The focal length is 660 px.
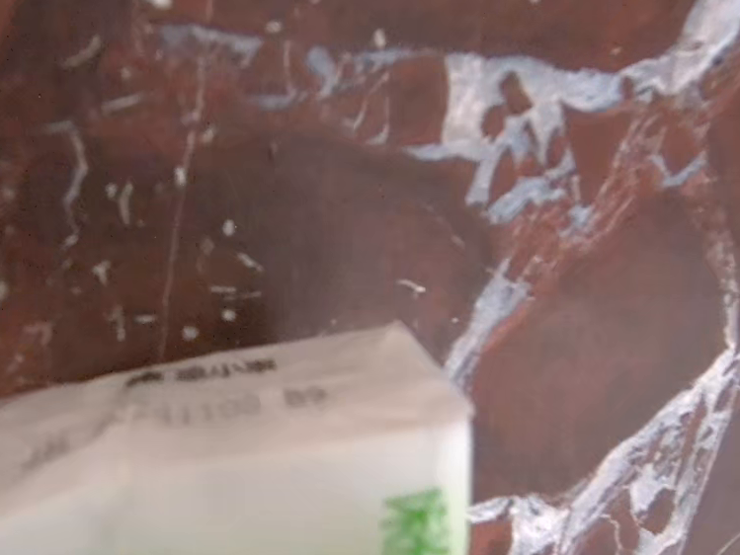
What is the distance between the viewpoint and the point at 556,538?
0.154 m

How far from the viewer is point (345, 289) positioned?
98 mm

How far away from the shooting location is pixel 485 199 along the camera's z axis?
4.41 inches

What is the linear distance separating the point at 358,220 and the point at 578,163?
46 millimetres

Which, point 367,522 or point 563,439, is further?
point 563,439

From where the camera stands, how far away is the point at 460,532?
6.6cm

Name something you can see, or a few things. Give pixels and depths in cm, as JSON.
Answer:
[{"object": "desk", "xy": [337, 65], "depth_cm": 8.9}]

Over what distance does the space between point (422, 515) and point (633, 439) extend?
115 mm

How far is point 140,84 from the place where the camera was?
0.073 metres

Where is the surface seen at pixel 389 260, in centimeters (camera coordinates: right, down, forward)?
(0.2, -0.2, 10.3)

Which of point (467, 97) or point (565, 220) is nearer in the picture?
point (467, 97)

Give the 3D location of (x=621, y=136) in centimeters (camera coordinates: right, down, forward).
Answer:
(4.2, -2.2, 12.9)

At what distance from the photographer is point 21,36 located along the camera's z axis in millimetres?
64

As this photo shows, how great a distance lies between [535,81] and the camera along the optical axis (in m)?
0.112

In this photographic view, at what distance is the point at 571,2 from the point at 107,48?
0.073 metres

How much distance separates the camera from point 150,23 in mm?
72

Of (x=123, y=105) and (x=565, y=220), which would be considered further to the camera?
(x=565, y=220)

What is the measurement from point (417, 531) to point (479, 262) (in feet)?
0.195
